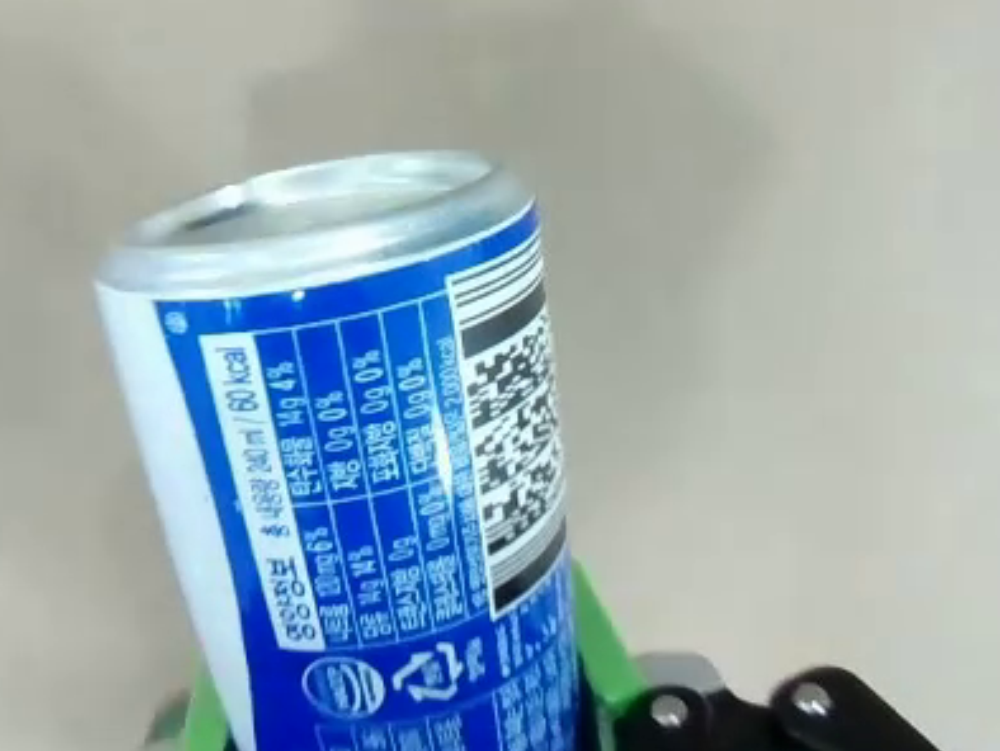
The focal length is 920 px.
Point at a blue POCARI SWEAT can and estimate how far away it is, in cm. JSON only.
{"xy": [331, 326], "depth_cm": 8.3}
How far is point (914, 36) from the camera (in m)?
0.187
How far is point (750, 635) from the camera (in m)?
0.264
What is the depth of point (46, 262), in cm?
21.9
